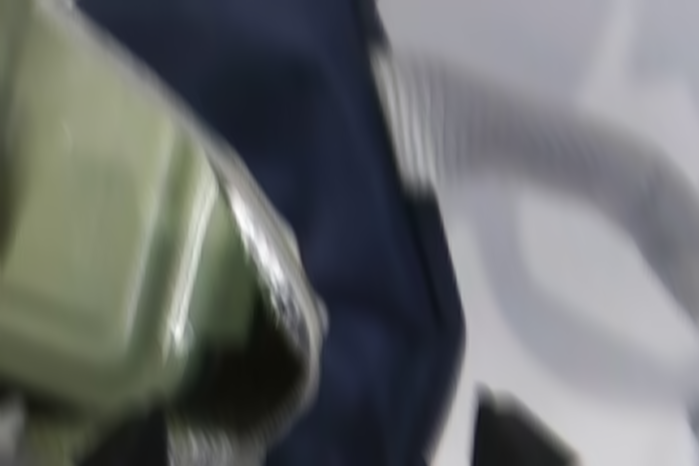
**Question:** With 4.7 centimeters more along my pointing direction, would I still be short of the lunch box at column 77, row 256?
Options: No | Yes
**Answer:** Yes

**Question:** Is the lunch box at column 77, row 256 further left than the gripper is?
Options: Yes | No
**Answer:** Yes

